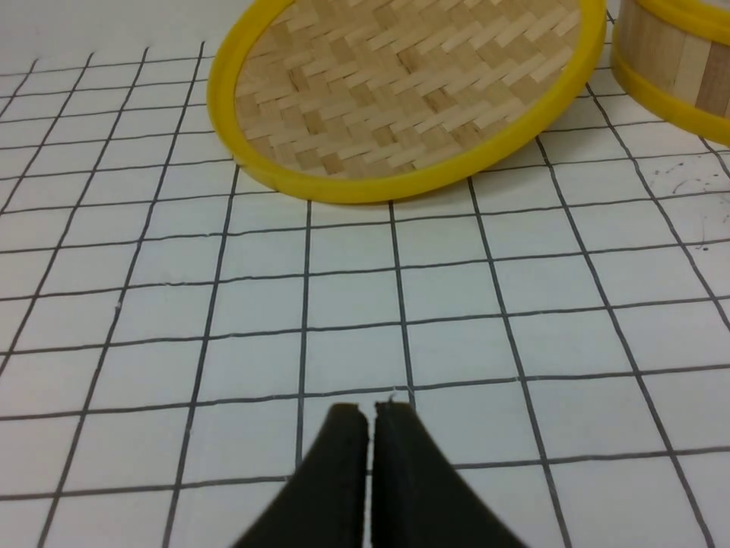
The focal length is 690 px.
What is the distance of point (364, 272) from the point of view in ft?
1.140

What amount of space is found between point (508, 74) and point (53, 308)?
11.33 inches

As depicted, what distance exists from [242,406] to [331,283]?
8.2 centimetres

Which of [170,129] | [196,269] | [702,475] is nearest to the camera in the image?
[702,475]

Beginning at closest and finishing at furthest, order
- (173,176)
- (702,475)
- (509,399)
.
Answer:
(702,475) → (509,399) → (173,176)

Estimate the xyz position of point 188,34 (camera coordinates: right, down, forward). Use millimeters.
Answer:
(-151, -205, 590)

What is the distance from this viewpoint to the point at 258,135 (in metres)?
0.438

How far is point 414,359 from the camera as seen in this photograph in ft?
0.990

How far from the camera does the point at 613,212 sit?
0.370 meters

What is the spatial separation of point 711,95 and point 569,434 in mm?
243

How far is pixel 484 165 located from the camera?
36.8 centimetres

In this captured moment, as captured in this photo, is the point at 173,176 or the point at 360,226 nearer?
the point at 360,226

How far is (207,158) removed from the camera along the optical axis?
0.443 meters

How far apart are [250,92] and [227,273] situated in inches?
6.24

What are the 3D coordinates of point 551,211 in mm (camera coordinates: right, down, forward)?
(101, -34, 374)

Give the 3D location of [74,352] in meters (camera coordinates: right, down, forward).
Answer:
(-0.135, 0.037, 0.319)

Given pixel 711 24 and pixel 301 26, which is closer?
pixel 711 24

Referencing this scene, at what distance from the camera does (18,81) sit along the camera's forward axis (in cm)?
54.8

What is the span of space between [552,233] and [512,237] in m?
0.021

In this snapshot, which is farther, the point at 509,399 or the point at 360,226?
the point at 360,226

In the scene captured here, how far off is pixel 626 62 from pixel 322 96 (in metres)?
0.200

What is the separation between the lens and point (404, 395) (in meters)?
0.288

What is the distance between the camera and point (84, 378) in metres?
0.307
